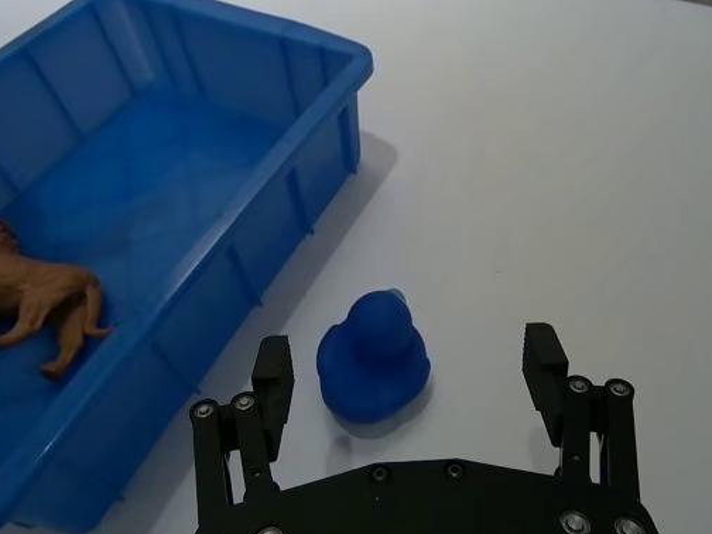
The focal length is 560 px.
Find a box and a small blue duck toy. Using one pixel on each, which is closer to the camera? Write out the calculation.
Box: at (297, 50), depth ≈ 29.8 cm
Small blue duck toy: at (373, 352), depth ≈ 21.8 cm
Depths: 21.8 < 29.8
Closer to the camera: small blue duck toy
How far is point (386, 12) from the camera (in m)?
0.436
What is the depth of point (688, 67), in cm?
38.7
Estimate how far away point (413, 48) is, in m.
0.407
